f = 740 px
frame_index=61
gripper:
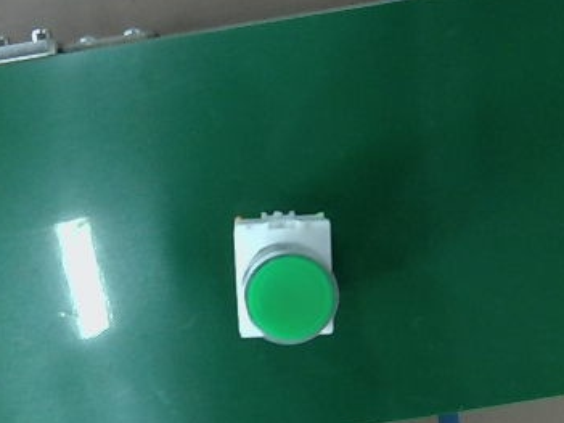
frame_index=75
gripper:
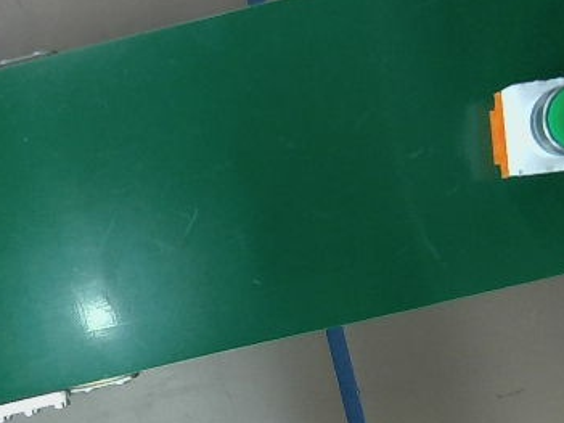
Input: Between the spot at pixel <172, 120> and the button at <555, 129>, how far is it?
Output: 162 millimeters.
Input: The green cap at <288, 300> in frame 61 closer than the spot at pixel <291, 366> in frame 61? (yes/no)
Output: Yes.
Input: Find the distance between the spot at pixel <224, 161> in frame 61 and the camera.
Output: 260 millimeters.
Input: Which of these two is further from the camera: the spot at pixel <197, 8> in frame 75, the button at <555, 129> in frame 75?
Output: The spot at pixel <197, 8> in frame 75.
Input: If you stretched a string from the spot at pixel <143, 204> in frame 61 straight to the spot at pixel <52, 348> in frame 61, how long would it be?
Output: 62 millimeters.
